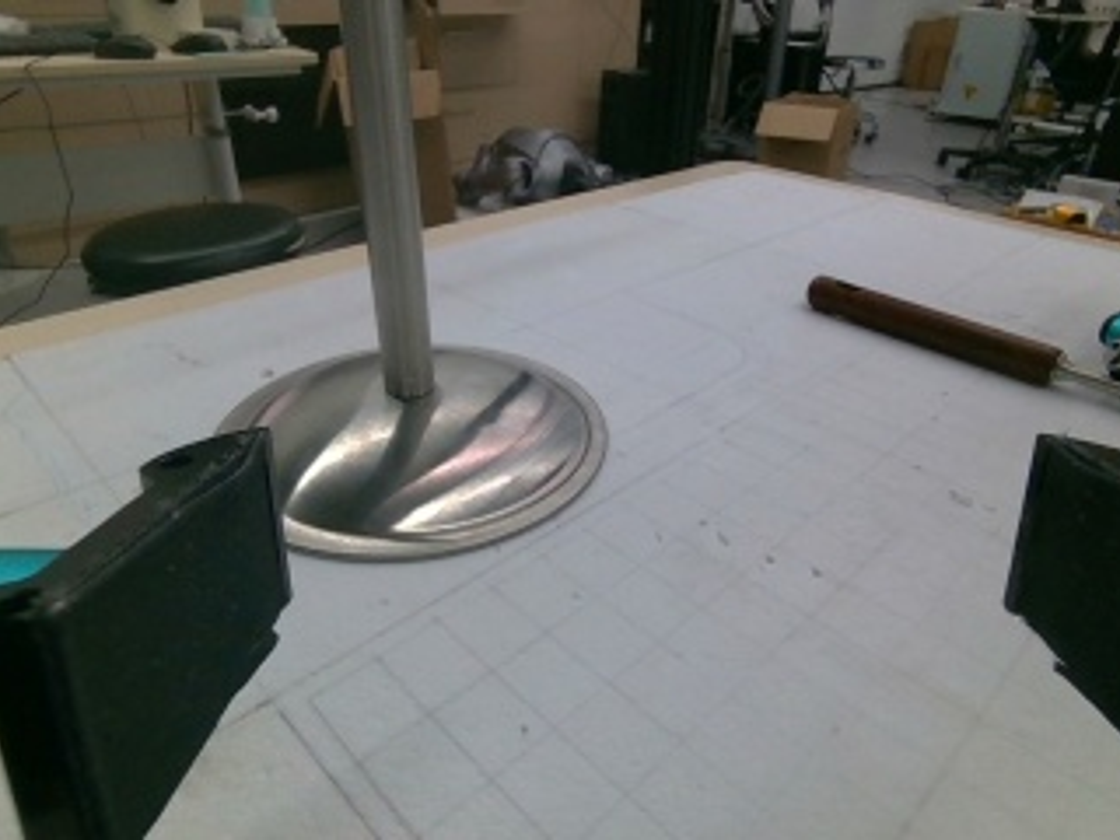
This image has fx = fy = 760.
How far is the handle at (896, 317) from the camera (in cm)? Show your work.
Physical size ~ 12.4 cm
Endpoints: (809, 288), (1054, 370)
Apparent size = sqrt((1054 - 809)**2 + (370 - 288)**2) = 258 px
Depth = focal length * physical size / apparent size = 760 * 12.4 / 258 = 36.5 cm
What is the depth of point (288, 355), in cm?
35.7
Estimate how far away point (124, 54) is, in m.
1.347
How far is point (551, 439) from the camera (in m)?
0.287
